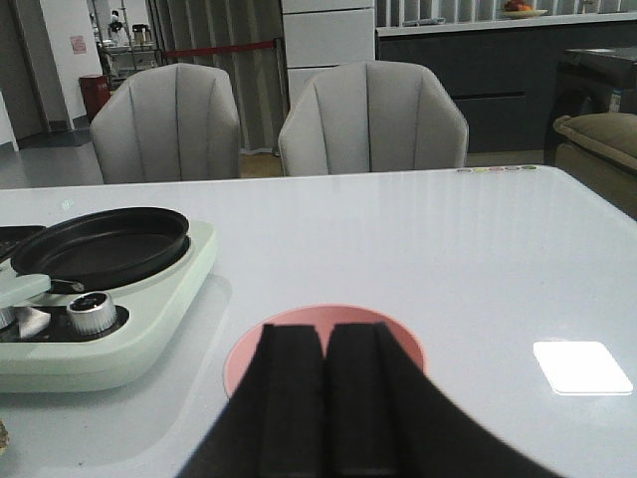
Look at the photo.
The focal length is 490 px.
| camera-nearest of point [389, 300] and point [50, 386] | point [50, 386] |
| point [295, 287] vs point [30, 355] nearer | point [30, 355] |
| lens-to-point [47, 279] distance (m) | 0.394 |
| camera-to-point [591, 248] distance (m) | 0.584 |
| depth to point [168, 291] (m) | 0.432 |
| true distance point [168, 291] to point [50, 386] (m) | 0.113 |
